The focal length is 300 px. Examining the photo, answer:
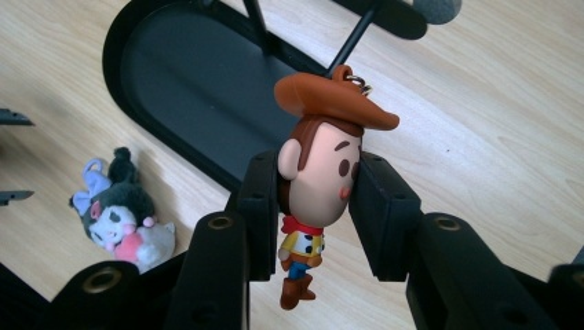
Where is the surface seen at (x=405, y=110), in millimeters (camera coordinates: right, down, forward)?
(119, -57, 313)

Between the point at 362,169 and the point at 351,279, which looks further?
the point at 351,279

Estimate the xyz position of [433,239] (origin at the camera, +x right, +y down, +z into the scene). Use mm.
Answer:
(31, 17, 65)

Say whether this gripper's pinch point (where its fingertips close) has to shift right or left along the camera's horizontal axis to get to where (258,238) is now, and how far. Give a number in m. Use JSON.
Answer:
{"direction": "left", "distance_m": 0.017}

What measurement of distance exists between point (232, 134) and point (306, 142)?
24.6 centimetres

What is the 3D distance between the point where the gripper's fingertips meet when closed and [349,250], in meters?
0.22

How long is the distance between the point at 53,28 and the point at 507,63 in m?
0.51

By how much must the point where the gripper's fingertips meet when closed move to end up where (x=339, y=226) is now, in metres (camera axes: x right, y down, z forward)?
(0.041, 0.058, 0.201)

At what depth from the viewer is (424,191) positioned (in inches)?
12.09

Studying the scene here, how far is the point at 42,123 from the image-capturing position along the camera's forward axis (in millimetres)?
351

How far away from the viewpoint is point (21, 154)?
1.155 feet

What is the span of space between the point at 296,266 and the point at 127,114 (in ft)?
0.94

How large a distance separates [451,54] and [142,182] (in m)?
0.36

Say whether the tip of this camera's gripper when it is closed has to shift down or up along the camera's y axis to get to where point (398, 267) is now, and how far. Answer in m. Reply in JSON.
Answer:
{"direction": "down", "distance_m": 0.021}

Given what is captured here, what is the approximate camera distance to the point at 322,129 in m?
0.09

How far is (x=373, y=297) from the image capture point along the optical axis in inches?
12.08

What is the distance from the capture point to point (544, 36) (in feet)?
1.00

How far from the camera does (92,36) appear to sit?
35.0 centimetres

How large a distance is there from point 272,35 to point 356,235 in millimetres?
228

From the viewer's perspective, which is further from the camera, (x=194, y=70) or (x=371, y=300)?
(x=194, y=70)

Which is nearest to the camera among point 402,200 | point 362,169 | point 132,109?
point 402,200

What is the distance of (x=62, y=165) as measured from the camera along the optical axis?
34.7 centimetres

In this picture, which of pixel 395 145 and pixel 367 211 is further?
pixel 395 145

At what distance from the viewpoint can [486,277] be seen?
0.05 m

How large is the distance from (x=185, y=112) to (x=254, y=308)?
0.743ft

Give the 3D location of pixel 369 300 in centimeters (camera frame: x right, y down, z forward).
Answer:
(8.1, 14.0, 30.7)

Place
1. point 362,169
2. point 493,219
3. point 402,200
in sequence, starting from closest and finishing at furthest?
1. point 402,200
2. point 362,169
3. point 493,219
